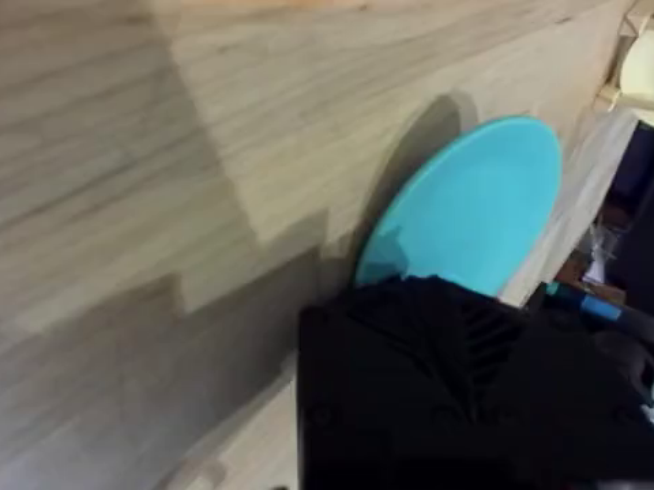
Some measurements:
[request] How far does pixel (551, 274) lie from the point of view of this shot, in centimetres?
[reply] Approximately 79.0 cm.
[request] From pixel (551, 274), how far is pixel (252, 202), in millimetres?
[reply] Approximately 758 mm.
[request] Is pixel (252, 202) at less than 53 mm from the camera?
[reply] No.
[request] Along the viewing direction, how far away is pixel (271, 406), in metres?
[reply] Approximately 0.180 m.
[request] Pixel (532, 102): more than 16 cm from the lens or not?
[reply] Yes.
